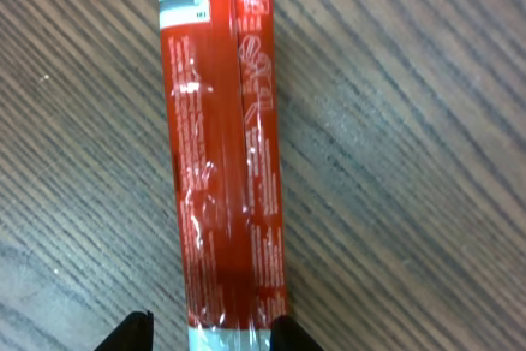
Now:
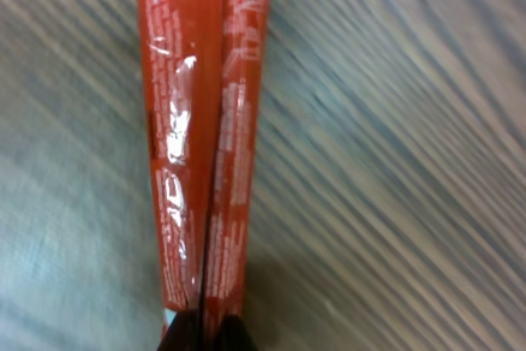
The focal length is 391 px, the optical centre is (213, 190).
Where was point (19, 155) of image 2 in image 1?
[130, 257]
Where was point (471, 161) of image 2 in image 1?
[523, 281]
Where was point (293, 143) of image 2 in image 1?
[358, 258]
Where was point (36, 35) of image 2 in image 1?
[151, 166]
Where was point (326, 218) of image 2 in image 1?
[386, 322]
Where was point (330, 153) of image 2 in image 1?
[391, 268]
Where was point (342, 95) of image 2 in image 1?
[403, 221]
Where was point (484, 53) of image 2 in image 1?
out of view
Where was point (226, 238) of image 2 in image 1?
moved
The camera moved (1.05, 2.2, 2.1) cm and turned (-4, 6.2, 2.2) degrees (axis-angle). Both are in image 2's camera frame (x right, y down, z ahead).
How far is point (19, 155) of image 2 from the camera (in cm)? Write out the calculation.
Match in image 1: (130, 257)
Lens distortion: small
Corrected for the turn = (130, 257) rotated by (4, -6.2, -2.2) degrees = (88, 235)
Parallax in y = 235 − 155 = 80 px
Pixels from centre = 235 − 190 = 45 px
Depth = (focal length × move down − pixels from centre × move ahead) / parallax = (391 × 2.2 − 45 × 2.1) / 80 = (860.2 − 94.5) / 80 = 765.7 / 80 = 9.6 cm
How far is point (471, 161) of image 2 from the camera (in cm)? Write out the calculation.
Match in image 1: (523, 281)
Lens distortion: small
Corrected for the turn = (523, 281) rotated by (4, -6.2, -2.2) degrees = (459, 237)
Parallax in y = 237 − 161 = 76 px
Pixels from centre = 237 − 190 = 47 px
Depth = (focal length × move down − pixels from centre × move ahead) / parallax = (391 × 2.2 − 47 × 2.1) / 76 = (860.2 − 98.7) / 76 = 761.5 / 76 = 10.0 cm
